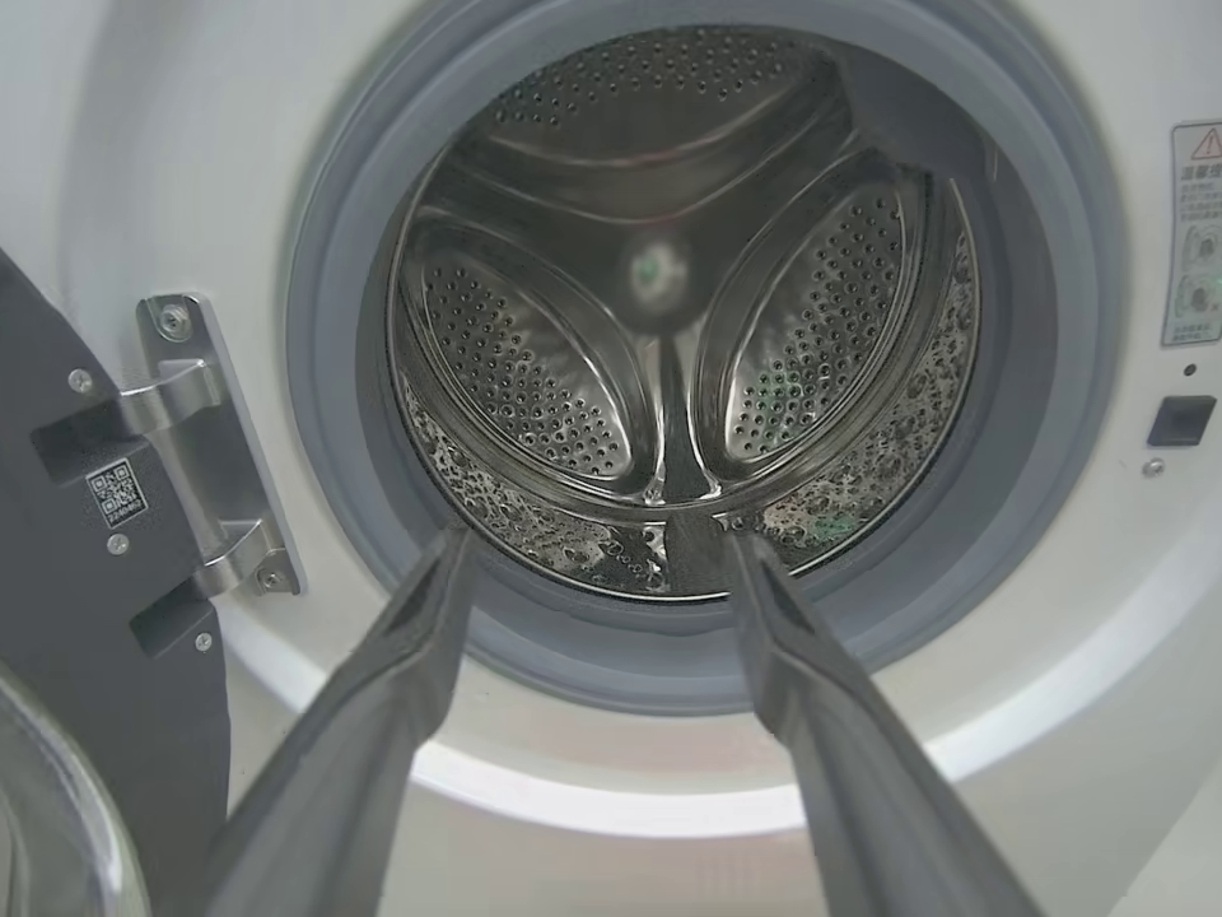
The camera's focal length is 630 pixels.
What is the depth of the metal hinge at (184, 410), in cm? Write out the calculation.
Actual size ≈ 12.2 cm
Opposite edges: (148, 299), (241, 584)
Size in pixels = √((241 - 148)² + (584 - 299)²) = 300 px
Distance from the camera = focal length × actual size / size in pixels = 630 × 12.2 / 300 = 25.6 cm
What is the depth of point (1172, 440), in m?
0.24
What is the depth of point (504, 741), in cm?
34.6
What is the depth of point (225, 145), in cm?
21.2
